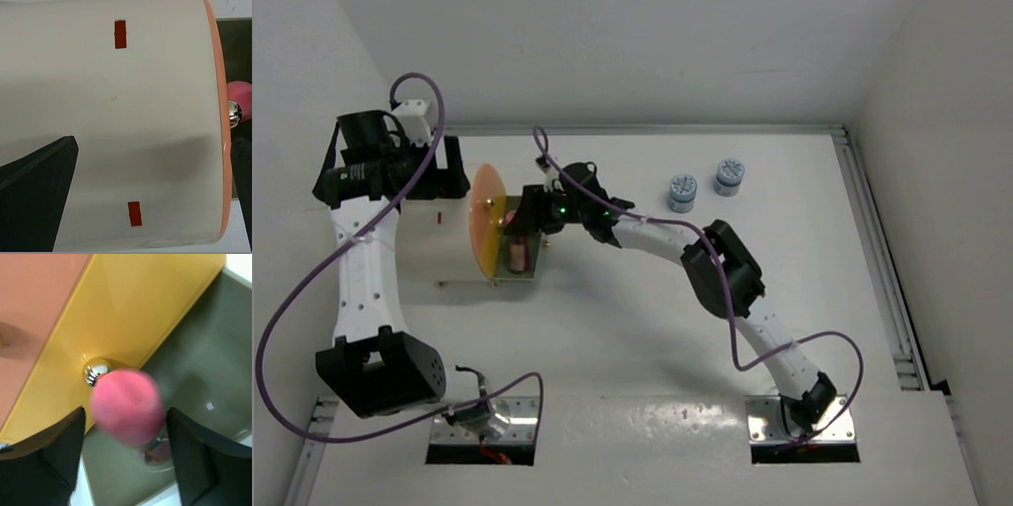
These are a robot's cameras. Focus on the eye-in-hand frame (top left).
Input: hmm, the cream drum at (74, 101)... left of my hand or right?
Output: Left.
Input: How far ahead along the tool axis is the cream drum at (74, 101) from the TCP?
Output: 3.0 cm.
